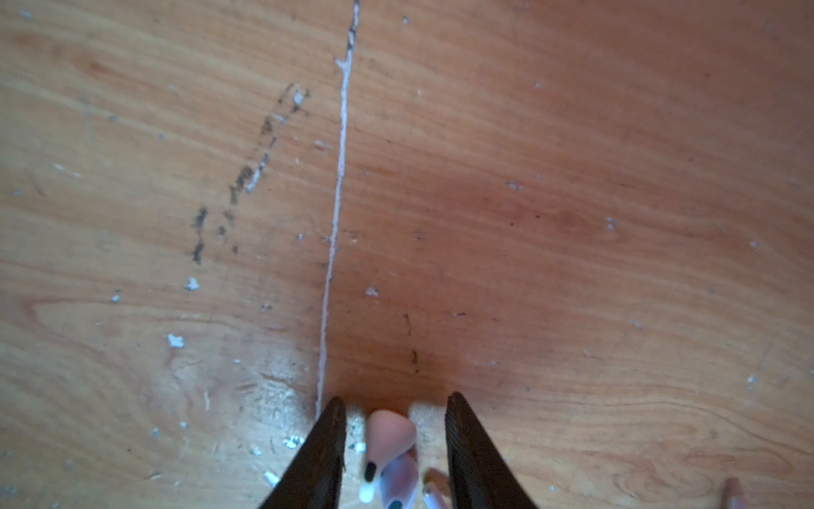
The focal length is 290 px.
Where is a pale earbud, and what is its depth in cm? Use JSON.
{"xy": [400, 474], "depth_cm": 9.0}
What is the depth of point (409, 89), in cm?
8.5
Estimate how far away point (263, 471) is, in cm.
9.9
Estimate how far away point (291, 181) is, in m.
0.086
